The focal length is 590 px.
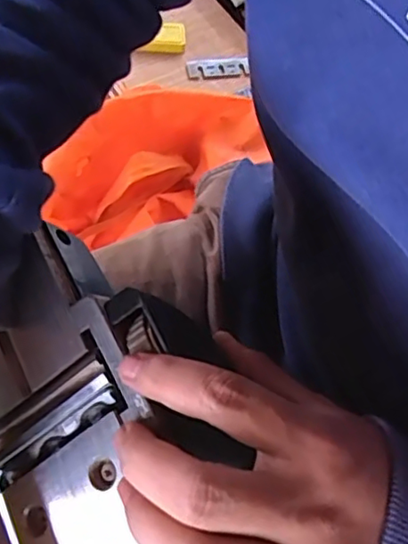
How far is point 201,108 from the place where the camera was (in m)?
0.611

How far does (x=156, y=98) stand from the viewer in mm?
587

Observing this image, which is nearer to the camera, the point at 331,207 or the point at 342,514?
the point at 342,514

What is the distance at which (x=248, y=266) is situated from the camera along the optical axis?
390mm

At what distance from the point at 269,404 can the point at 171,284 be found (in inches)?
6.66

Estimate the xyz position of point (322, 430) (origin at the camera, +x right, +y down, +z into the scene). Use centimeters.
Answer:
(4.5, 5.9, 22.1)

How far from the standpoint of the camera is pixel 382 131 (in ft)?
0.849

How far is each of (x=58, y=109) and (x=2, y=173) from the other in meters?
0.062

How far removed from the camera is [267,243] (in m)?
0.400

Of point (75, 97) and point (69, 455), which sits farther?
point (75, 97)

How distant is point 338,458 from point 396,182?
0.390 ft

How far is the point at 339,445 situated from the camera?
217 mm

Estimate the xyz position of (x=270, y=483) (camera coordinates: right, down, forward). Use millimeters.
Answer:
(23, 74, 205)

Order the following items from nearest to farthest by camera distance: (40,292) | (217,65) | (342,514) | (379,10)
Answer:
1. (342,514)
2. (379,10)
3. (40,292)
4. (217,65)

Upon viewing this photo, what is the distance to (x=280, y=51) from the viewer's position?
0.291 meters

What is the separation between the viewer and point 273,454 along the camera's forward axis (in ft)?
0.710

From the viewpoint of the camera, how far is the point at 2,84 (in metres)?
0.258

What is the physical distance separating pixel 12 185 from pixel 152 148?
0.397 metres

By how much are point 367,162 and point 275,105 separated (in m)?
0.066

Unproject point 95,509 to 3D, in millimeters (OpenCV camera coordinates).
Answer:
(-44, 97, 243)

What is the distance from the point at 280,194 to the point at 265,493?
7.64 inches

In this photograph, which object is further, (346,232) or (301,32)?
(346,232)

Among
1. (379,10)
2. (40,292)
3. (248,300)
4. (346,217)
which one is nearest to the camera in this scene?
(379,10)
